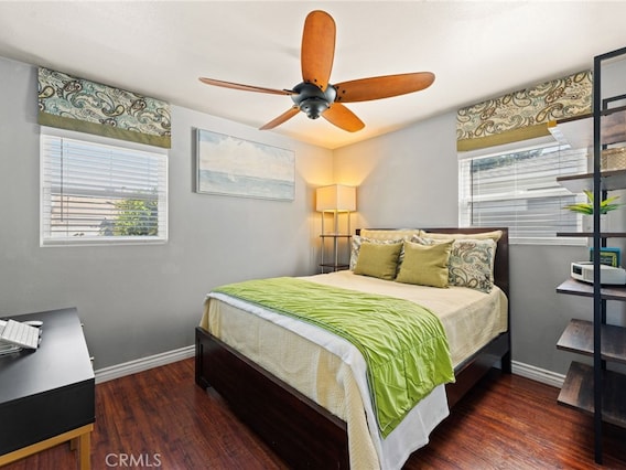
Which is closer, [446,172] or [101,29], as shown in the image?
[101,29]

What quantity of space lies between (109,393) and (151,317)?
2.17 feet

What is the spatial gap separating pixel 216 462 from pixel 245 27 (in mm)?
2515

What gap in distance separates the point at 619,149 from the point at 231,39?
2408 mm

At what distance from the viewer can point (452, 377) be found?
68.2 inches

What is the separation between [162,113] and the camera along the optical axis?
2767mm

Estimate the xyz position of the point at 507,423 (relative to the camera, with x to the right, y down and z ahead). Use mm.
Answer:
(1267, 1230, 2032)

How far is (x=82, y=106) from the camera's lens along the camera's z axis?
233 centimetres

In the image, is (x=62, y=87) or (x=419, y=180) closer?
(x=62, y=87)

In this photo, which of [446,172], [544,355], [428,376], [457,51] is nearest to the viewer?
[428,376]

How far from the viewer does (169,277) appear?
2847 mm

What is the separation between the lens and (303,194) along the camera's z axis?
13.3ft

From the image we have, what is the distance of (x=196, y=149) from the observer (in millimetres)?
3027

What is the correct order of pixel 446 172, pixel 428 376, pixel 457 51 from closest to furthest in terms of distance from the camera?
pixel 428 376 < pixel 457 51 < pixel 446 172

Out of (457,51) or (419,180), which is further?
(419,180)

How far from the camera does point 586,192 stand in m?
2.07

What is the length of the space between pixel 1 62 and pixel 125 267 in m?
1.71

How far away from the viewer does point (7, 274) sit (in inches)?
81.1

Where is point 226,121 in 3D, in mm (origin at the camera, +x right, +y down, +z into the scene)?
(-961, -1246, 3262)

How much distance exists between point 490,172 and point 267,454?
9.81 ft

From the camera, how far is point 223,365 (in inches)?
82.2

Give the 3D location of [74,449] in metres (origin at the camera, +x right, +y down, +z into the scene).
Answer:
(-1.39, 1.25, 1.68)

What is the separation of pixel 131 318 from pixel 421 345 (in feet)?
7.94
